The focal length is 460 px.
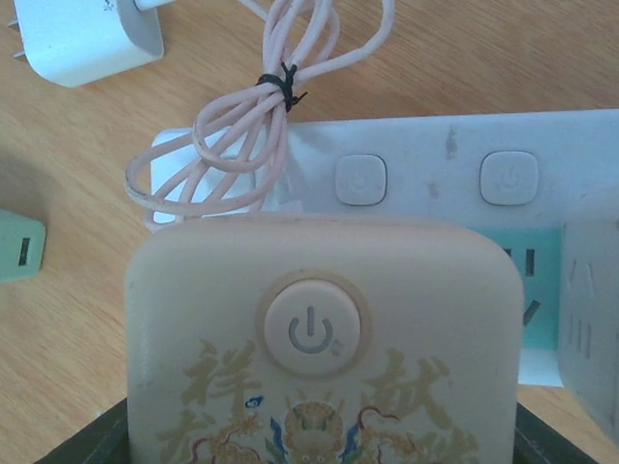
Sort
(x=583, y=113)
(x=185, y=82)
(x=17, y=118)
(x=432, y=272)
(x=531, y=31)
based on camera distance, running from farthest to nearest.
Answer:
(x=17, y=118), (x=185, y=82), (x=531, y=31), (x=583, y=113), (x=432, y=272)

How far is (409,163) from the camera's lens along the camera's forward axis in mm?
134

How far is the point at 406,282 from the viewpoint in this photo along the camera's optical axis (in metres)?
0.06

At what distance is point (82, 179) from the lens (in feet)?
0.64

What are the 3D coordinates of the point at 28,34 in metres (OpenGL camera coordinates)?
(-0.103, 0.072, -0.168)

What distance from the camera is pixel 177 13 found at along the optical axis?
18.3 cm

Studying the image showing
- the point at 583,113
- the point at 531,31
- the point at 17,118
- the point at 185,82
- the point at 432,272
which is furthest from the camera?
the point at 17,118

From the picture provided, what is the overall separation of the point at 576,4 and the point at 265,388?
0.526 feet

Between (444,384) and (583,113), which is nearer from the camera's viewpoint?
(444,384)

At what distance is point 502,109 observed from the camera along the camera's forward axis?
15.5 centimetres

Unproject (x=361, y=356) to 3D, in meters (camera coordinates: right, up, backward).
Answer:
(0.007, -0.017, -0.061)

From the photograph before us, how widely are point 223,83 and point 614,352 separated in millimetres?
155

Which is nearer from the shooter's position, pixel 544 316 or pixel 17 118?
pixel 544 316

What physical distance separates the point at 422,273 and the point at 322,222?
16mm

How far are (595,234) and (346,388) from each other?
0.07 metres

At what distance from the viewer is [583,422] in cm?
15.1

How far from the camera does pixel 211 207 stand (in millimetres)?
121

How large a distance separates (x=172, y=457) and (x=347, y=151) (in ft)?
0.32

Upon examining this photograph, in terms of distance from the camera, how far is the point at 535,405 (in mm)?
155

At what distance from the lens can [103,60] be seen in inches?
6.69

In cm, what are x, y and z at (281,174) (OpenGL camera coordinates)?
(-0.8, 1.7, -13.9)

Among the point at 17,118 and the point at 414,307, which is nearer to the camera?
the point at 414,307
